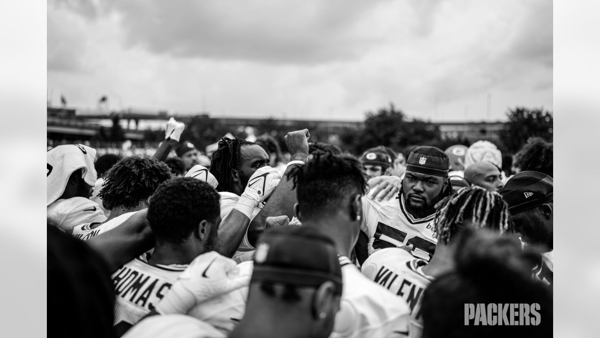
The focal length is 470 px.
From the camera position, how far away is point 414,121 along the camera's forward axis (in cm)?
5666

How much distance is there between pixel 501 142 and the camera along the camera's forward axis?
32.9 m

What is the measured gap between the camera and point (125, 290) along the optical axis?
2396 millimetres

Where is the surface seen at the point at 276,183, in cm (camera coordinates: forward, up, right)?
(359, -11, -18)

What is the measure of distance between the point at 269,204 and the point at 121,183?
1.08 meters

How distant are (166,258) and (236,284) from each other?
0.53 metres

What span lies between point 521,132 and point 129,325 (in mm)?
31084

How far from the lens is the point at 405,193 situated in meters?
3.94

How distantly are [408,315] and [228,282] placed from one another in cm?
80

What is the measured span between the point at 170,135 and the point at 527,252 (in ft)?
12.9

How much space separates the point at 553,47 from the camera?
2.54 metres

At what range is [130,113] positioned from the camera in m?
51.2

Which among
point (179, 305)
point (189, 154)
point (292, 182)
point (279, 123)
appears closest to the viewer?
point (179, 305)

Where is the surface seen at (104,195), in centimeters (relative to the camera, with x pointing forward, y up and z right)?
(341, -19, -140)

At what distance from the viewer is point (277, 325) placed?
1619 mm

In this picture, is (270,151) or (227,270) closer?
(227,270)

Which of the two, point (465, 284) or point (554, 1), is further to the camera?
point (554, 1)

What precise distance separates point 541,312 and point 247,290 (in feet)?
4.27

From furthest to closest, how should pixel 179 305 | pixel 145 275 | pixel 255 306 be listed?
pixel 145 275 → pixel 179 305 → pixel 255 306

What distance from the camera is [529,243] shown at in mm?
3379

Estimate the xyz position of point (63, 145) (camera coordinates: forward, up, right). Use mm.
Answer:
(3889, 190, -1933)

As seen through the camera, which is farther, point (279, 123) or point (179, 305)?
point (279, 123)

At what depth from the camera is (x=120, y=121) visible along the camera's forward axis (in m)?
45.9
